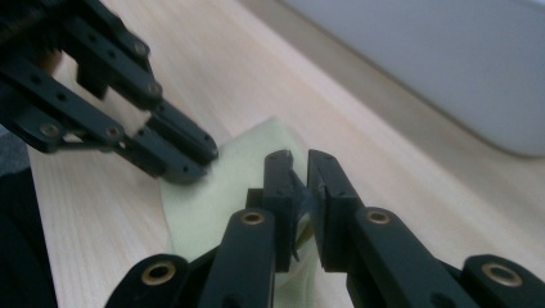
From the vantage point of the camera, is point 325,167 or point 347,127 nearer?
point 325,167

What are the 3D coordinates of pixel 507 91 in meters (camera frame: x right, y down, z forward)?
(0.111, -0.030, 0.131)

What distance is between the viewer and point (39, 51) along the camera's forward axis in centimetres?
12.2

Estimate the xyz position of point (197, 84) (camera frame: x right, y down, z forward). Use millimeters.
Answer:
(-57, -55, 215)

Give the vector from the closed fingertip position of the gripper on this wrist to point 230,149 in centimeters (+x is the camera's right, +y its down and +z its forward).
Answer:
(-3.4, -1.2, 6.2)

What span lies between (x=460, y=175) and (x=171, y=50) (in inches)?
9.16

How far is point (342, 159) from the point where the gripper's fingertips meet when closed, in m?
0.065

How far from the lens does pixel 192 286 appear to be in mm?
55

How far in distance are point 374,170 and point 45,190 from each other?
0.204 meters

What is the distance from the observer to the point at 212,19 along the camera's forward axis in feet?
0.845

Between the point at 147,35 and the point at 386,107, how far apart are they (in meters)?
0.217

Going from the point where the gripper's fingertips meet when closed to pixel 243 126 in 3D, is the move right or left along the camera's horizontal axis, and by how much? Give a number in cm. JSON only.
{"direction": "left", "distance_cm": 2.8}

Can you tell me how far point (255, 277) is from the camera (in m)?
0.049

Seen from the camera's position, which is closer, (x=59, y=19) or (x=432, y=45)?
(x=59, y=19)

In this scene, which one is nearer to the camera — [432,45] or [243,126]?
[432,45]

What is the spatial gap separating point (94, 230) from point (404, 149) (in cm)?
18.7

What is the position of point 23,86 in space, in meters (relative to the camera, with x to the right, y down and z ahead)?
(-0.095, -0.026, 0.107)

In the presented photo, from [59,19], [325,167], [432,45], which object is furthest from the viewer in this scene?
[432,45]

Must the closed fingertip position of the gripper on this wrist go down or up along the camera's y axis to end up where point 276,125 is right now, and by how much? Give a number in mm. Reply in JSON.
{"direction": "up", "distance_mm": 28}

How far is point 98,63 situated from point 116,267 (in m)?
0.105

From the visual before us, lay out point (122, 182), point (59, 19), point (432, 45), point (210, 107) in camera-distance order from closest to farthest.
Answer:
point (59, 19)
point (432, 45)
point (122, 182)
point (210, 107)

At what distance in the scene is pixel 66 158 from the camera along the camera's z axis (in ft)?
0.615

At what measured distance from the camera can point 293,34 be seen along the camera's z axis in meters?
0.235

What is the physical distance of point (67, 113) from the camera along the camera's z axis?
11.4cm

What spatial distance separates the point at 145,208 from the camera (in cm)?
16.3

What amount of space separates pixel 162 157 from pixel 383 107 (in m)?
0.141

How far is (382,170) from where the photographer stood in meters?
0.162
